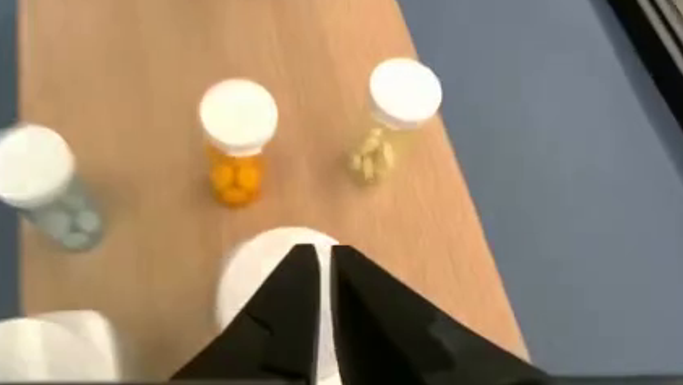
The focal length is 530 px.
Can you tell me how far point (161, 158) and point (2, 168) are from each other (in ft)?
0.26

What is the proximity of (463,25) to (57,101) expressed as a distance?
0.815 feet

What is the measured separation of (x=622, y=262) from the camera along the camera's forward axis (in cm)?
30.1

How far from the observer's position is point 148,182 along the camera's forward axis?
0.22m

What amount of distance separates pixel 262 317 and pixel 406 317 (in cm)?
2.0

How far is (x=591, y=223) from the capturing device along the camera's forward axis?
1.008ft

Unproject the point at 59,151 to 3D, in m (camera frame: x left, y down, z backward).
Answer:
(0.089, -0.013, -0.158)

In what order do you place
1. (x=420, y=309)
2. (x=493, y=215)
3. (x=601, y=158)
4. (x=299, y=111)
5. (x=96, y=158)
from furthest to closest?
1. (x=601, y=158)
2. (x=493, y=215)
3. (x=299, y=111)
4. (x=96, y=158)
5. (x=420, y=309)

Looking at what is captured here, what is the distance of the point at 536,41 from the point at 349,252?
301mm

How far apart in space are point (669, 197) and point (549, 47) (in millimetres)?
114

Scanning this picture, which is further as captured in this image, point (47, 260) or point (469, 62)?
point (469, 62)

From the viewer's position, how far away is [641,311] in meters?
0.29

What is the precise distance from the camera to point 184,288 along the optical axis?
0.21m

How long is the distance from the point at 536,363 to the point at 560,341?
1.8cm

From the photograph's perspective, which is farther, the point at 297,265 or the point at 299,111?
the point at 299,111

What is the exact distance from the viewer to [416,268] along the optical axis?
230 mm

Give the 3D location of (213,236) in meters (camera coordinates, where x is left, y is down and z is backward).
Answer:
(0.054, 0.018, -0.218)

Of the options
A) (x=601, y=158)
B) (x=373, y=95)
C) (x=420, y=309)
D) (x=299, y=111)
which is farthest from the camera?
(x=601, y=158)

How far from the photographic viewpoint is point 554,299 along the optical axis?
284 mm

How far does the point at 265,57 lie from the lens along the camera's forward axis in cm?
25.9

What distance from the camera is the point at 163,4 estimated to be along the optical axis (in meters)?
0.26

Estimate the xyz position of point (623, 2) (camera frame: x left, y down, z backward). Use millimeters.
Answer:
(-187, -127, -370)

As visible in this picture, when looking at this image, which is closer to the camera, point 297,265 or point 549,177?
point 297,265
